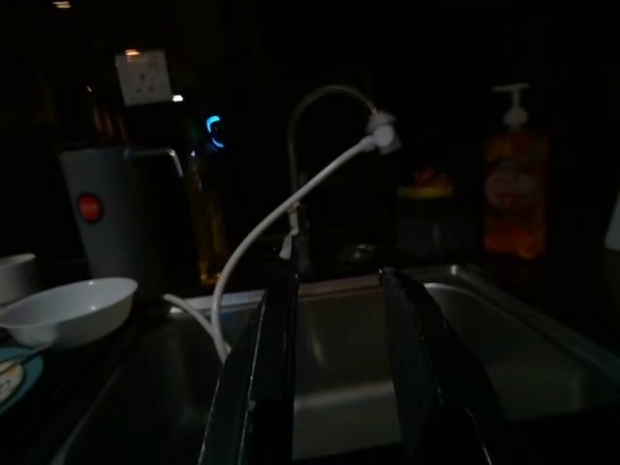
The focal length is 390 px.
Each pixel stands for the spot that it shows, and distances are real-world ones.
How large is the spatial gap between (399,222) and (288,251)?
0.215 metres

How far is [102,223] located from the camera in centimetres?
57.9

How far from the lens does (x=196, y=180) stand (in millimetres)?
642

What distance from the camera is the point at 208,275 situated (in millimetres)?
681

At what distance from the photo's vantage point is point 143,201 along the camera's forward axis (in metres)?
0.601

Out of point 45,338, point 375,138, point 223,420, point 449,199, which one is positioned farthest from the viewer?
point 449,199

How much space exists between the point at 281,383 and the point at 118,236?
0.596m

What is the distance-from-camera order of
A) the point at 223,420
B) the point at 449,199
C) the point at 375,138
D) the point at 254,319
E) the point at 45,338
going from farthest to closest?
1. the point at 449,199
2. the point at 375,138
3. the point at 45,338
4. the point at 254,319
5. the point at 223,420

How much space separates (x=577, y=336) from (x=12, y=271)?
0.780 metres

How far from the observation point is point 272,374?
0.068m

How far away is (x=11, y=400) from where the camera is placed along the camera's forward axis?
34.8 centimetres

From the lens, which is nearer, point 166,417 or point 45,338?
point 45,338

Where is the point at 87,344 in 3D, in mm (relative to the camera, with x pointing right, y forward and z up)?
(-276, 480, -149)

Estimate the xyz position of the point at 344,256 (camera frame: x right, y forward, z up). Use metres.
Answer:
(0.060, 0.719, -0.059)

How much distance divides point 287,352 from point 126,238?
0.588 m

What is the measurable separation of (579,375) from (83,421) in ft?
1.635

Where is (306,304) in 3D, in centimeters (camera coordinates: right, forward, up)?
(-0.8, 64.9, -13.4)

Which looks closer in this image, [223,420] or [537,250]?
[223,420]

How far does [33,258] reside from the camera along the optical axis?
0.642 metres

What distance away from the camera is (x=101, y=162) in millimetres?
564

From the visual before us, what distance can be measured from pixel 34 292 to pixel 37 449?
38.8 cm

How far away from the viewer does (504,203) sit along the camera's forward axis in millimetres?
630
